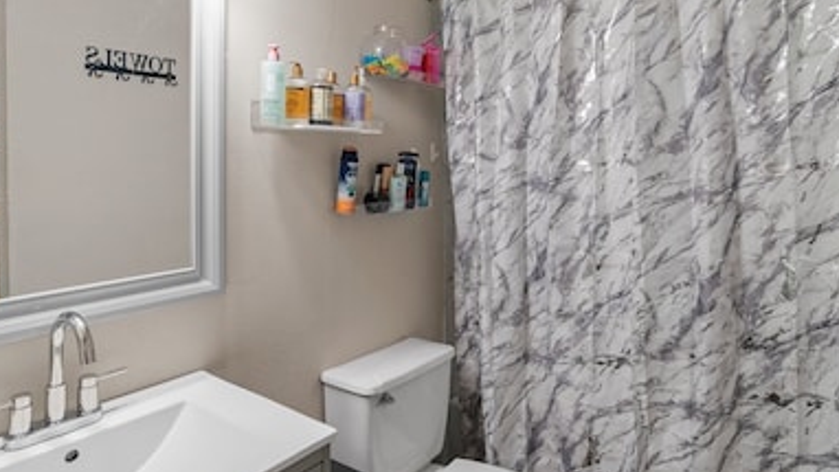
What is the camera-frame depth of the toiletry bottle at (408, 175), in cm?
183.7
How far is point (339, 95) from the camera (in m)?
1.470
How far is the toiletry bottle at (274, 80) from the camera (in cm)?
132.0
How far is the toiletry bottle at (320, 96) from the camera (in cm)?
138.5
